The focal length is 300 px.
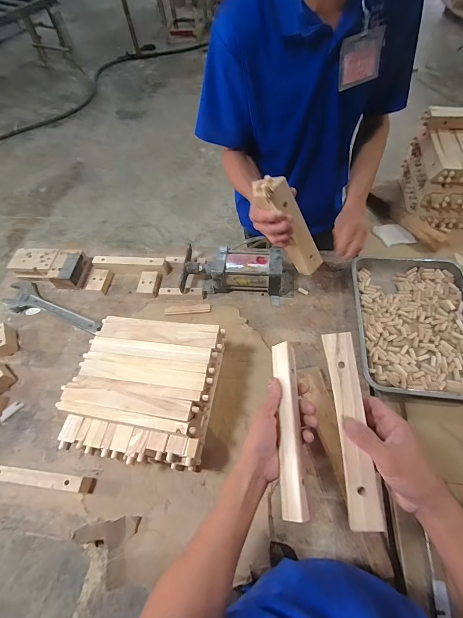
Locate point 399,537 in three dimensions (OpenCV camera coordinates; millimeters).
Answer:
(314, 429, 561)

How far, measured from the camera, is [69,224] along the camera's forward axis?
2.31 meters

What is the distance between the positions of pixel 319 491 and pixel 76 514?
483mm

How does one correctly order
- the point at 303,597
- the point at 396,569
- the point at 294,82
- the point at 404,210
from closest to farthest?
the point at 303,597, the point at 396,569, the point at 294,82, the point at 404,210

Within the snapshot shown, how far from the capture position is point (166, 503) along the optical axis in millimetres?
591

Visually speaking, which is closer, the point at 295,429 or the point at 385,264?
the point at 295,429

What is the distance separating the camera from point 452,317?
760 millimetres

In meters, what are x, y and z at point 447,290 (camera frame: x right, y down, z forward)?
(0.574, -0.050, 0.798)

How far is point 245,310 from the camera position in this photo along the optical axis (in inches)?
32.27

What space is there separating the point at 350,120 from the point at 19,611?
1.95m

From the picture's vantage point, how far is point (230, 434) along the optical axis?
0.65 meters

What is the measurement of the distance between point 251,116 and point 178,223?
4.998 ft

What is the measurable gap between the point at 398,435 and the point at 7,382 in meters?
0.84

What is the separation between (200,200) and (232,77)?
5.668 ft

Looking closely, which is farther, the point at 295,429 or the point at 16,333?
the point at 16,333

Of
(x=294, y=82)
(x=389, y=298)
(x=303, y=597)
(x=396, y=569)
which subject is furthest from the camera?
(x=389, y=298)

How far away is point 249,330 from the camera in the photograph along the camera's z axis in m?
0.77

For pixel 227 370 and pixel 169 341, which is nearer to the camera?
pixel 169 341

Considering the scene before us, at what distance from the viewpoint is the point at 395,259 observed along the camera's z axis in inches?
33.61

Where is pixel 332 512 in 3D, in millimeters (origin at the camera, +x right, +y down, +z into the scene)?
(192, 386, 569)

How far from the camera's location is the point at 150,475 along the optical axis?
2.016 feet

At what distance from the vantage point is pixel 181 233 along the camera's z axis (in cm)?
210.2

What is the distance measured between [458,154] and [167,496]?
112.6 cm
